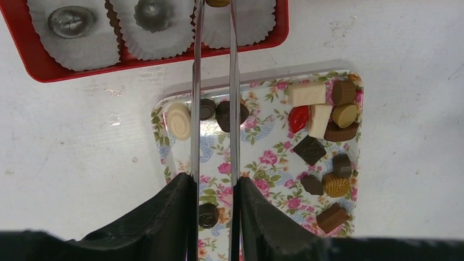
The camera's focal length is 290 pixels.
Of right or left, which half of the picture contains the part of the red box at (44, 70)? Format: JSON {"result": "left"}
Would a gripper starting at the right edge of the image have more or less risk of hitting the red box at (44, 70) than one at the left edge? Format: JSON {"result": "less"}
